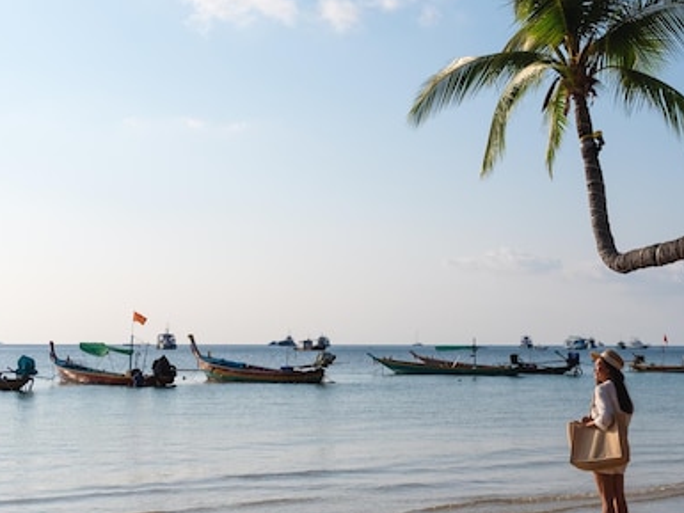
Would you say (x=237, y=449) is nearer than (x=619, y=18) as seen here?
No

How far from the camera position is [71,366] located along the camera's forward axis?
6829 centimetres

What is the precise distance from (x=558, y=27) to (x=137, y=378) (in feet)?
183

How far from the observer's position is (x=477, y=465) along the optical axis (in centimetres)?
2433

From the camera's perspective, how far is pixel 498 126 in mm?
12030

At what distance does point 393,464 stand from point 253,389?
43.2 m

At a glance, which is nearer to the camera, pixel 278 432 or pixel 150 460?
pixel 150 460

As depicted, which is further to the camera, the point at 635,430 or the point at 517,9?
the point at 635,430

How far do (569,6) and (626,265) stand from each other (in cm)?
294

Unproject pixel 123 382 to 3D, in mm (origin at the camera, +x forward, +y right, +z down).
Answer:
(63704, -14256, 8219)

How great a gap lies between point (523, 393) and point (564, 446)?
36.4 metres

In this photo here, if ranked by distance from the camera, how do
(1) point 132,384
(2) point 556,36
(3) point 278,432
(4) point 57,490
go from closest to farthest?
(2) point 556,36 < (4) point 57,490 < (3) point 278,432 < (1) point 132,384

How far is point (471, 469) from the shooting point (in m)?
23.5

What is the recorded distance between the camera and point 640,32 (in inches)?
441

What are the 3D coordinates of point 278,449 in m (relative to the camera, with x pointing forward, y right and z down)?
(29.02, -1.90, 5.73)

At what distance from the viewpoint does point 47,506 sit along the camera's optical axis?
708 inches

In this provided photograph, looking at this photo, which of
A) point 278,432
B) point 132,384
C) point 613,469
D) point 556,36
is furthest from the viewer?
point 132,384

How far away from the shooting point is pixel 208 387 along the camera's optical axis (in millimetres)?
68193

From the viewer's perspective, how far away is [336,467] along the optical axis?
24005 mm

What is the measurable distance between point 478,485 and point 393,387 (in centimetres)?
5082

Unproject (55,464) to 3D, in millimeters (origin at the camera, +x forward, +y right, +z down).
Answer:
(25825, -7549, 5481)

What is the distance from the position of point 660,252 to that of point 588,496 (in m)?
9.03

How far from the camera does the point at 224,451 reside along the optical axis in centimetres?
2855
